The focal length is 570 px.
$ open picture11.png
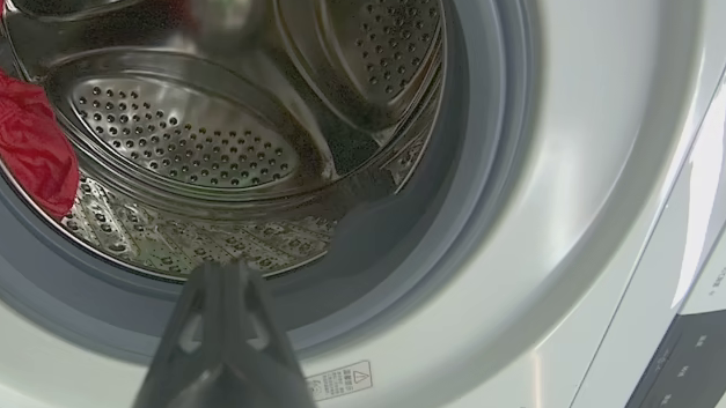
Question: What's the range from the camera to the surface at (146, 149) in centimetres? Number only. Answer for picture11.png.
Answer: 69.1

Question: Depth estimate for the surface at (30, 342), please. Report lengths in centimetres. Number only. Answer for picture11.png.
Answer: 35.2

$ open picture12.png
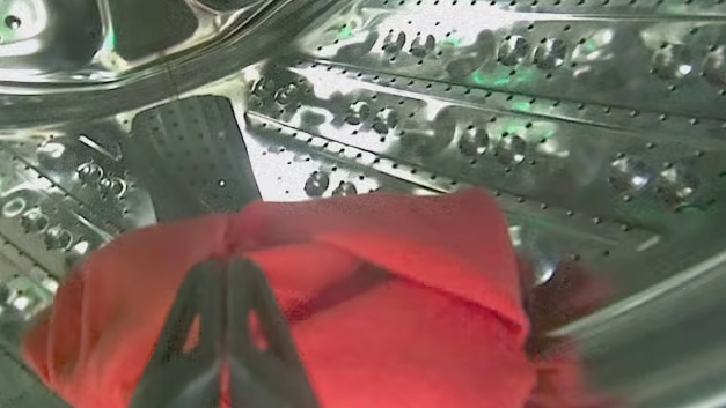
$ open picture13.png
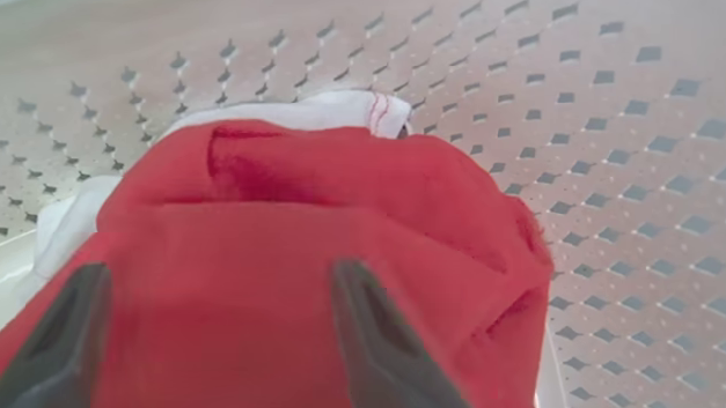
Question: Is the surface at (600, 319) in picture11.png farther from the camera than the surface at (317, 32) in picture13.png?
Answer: Yep

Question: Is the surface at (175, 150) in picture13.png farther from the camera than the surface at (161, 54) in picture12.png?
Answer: Nope

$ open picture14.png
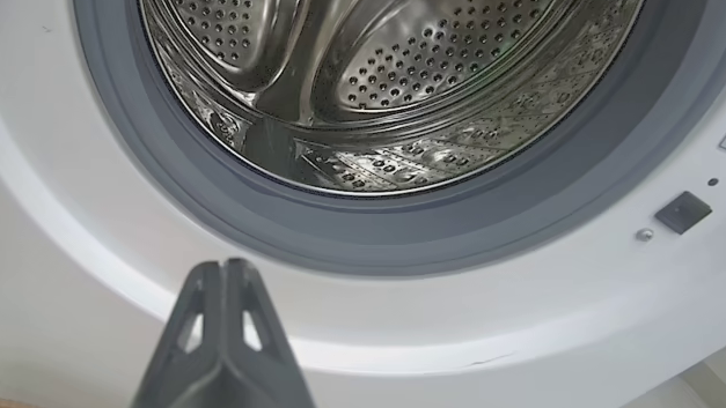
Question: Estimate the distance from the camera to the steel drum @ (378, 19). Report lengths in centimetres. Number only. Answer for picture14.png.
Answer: 69.6

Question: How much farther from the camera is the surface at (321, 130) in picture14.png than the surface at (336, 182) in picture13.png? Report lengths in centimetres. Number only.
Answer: 59.2

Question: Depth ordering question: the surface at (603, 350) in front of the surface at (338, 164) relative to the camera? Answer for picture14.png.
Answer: Yep

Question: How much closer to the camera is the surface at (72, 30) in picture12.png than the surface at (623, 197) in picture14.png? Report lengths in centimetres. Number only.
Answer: 5.1

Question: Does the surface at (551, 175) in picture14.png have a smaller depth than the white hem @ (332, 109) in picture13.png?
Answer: Nope

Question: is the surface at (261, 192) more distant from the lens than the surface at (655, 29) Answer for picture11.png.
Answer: Yep

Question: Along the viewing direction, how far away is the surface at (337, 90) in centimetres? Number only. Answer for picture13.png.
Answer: 18.6

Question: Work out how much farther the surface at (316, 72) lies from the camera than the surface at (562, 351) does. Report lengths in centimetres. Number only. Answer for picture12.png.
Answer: 19.6

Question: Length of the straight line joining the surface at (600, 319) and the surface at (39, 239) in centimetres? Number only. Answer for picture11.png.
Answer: 37.2

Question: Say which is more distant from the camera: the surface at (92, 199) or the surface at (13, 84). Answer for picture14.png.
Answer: surface at (92, 199)

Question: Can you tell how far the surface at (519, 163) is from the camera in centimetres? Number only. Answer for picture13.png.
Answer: 23.9

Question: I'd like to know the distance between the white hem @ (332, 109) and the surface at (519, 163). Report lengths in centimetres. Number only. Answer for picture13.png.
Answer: 8.7

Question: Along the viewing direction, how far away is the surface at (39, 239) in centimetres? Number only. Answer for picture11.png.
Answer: 37.1

